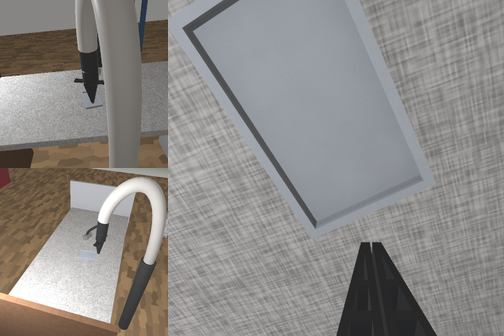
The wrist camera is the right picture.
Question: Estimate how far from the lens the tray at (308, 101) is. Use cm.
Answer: Approximately 11.4 cm.

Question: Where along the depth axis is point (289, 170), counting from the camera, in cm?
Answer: Approximately 12.7 cm.

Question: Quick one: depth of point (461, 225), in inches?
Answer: Approximately 5.5 in.

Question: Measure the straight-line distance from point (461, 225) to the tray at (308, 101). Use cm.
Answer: Approximately 11.2 cm.

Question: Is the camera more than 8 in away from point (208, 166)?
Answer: No.

